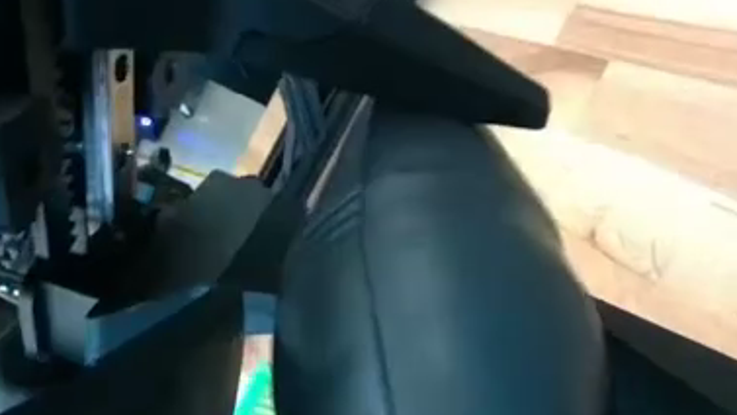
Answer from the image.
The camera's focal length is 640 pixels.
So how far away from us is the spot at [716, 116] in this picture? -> 288 millimetres.
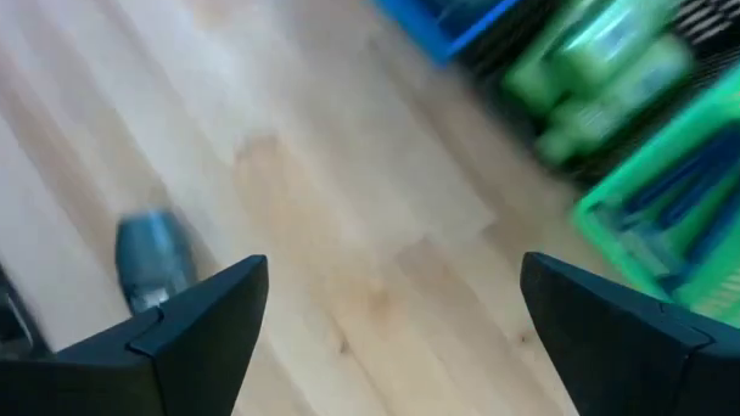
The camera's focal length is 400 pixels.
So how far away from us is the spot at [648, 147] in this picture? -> 204 millimetres.
